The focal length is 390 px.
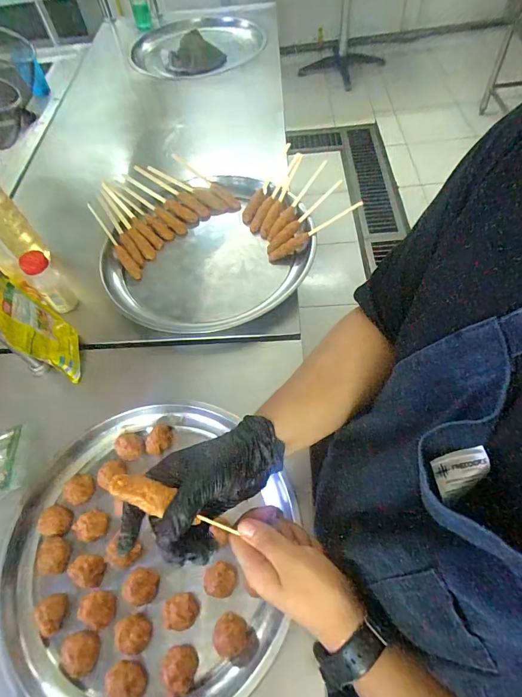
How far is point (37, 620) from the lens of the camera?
1.580 ft

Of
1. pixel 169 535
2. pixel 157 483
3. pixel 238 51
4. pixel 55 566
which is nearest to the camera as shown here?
pixel 169 535

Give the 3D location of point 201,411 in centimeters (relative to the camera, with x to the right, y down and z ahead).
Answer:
(-9.2, 9.8, 59.8)

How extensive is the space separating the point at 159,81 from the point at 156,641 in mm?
1567

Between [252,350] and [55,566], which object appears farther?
[252,350]

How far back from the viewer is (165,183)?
2.975 feet

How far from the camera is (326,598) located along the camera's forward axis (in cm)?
30.8

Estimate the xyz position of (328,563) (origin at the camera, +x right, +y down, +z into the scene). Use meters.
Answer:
(0.057, 0.181, 0.325)

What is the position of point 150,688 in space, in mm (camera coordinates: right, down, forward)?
(-128, 395, 448)

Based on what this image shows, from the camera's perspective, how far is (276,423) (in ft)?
1.296

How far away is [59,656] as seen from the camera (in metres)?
0.465

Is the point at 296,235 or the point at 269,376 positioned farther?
the point at 296,235

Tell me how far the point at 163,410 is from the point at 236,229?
0.455m

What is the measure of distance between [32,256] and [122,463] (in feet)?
1.331

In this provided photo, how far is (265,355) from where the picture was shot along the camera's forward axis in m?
0.694

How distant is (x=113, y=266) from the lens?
790 mm

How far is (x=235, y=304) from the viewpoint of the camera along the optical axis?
2.424 ft

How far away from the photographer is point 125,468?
57.4 cm

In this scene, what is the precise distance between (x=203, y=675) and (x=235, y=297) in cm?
56.3

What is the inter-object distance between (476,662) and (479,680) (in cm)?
1.1

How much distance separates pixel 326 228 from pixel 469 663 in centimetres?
68.6

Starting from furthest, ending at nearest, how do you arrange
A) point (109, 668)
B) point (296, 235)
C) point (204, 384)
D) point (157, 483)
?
point (296, 235) → point (204, 384) → point (109, 668) → point (157, 483)

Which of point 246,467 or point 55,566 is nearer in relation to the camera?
point 246,467
